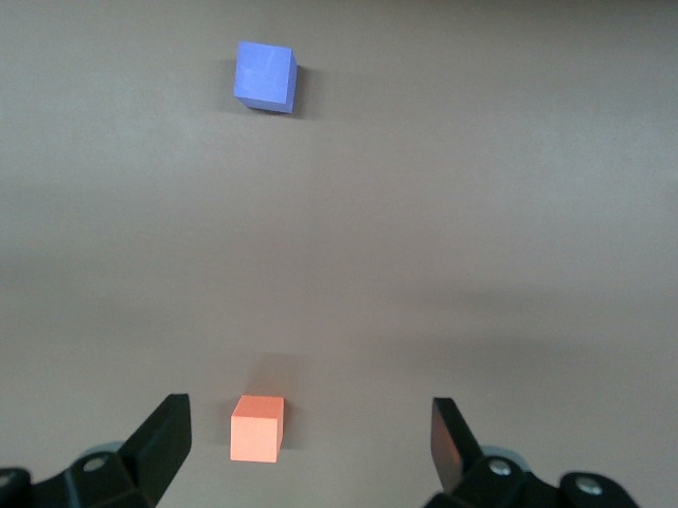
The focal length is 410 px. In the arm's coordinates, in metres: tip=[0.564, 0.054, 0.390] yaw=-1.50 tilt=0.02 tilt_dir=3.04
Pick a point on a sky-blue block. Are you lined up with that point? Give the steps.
Sky-blue block: at (265, 68)
Spot straight below the gripper: (331, 261)
Gap right in the image ≈ -0.070 m
Gap up in the image ≈ 0.227 m
Image right, in the arm's axes = (cos(yaw), sin(yaw)) = (cos(-1.50), sin(-1.50)) = (0.071, -0.997)
Image up, in the arm's axes = (-sin(yaw), cos(yaw)) = (0.997, 0.071)
Move = gap right · image right + gap up · image up = -0.070 · (0.071, -0.997) + 0.227 · (0.997, 0.071) = (0.221, 0.086) m
New position = tip + move = (0.564, 0.054) + (0.221, 0.086) = (0.785, 0.140) m
Distance to move = √(0.221² + 0.086²) = 0.237 m
Lined up (within 0.02 m)? 0.237 ≥ 0.02, so no
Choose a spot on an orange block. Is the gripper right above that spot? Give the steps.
Orange block: at (257, 415)
Spot straight below the gripper: (331, 261)
Gap right in the image ≈ -0.098 m
Gap up in the image ≈ -0.197 m
Image right, in the arm's axes = (cos(yaw), sin(yaw)) = (cos(-1.50), sin(-1.50)) = (0.071, -0.997)
Image up, in the arm's axes = (-sin(yaw), cos(yaw)) = (0.997, 0.071)
Move = gap right · image right + gap up · image up = -0.098 · (0.071, -0.997) + (-0.197) · (0.997, 0.071) = (-0.203, 0.084) m
New position = tip + move = (0.564, 0.054) + (-0.203, 0.084) = (0.361, 0.138) m
Distance to move = √((-0.203)² + 0.084²) = 0.220 m
Lined up (within 0.02 m)? 0.220 ≥ 0.02, so no
